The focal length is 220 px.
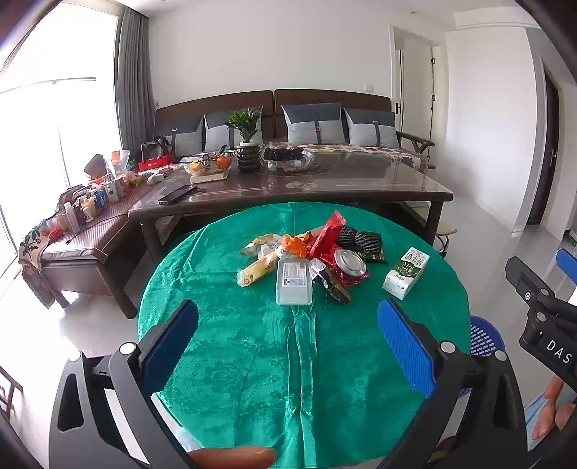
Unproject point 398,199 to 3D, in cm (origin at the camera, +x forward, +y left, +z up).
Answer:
(73.3, -40.7, 15.7)

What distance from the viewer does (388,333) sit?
9.6 centimetres

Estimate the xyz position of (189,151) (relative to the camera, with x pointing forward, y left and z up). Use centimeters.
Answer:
(183.7, 94.8, 86.6)

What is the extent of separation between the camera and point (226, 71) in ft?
5.644

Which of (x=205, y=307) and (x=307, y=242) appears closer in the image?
(x=205, y=307)

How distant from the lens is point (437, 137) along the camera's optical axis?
230.6cm

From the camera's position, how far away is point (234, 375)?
9.87 inches

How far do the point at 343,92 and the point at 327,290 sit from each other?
2.276 meters

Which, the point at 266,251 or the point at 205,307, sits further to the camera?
the point at 266,251

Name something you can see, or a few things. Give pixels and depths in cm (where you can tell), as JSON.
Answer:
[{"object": "metal lid", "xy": [350, 262], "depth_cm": 37.5}, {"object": "round table", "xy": [224, 364], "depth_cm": 26.4}, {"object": "clear plastic box", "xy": [293, 282]}, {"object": "yellow wrapper", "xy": [257, 274], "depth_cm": 39.6}, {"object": "red foil wrapper", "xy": [326, 236], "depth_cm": 40.1}]

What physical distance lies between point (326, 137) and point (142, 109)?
1.980 m

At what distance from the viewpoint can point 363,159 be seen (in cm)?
113.0

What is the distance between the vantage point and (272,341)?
0.298 m

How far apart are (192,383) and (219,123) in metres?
2.148

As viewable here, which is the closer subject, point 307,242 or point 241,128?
point 307,242

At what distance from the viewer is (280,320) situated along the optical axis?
33.0 centimetres

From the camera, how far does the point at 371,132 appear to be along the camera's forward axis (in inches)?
74.21

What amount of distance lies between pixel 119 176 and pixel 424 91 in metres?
3.664
